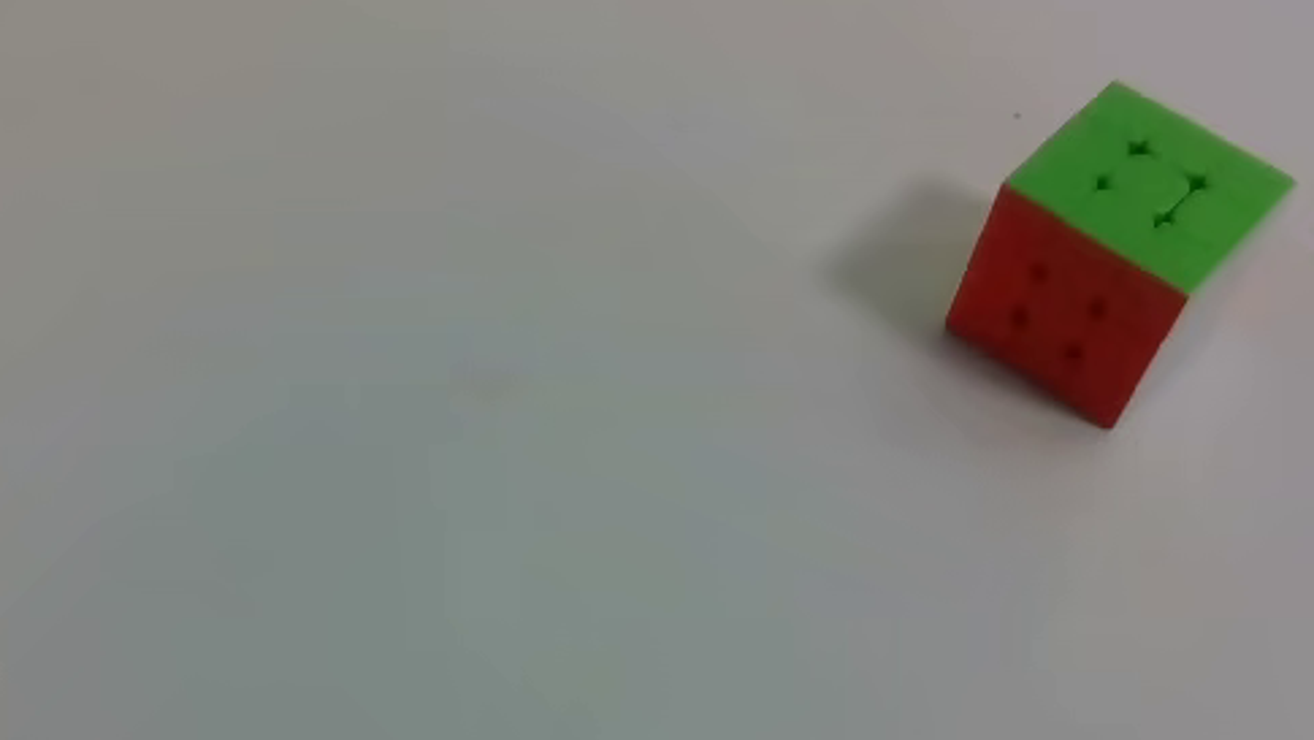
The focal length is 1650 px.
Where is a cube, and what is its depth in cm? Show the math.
Pixel: (1117, 220)
Edge pixels: (1014, 175), (1186, 303)
Size in the image = √((1186 − 1014)² + (303 − 175)²) = 214 px
True size ≈ 5.4 cm
Depth = focal length × true size ÷ size in the image = 1650 × 5.4 ÷ 214 = 41.6 cm
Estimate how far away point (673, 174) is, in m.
0.496
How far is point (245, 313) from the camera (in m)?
0.463
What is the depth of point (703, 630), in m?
0.410
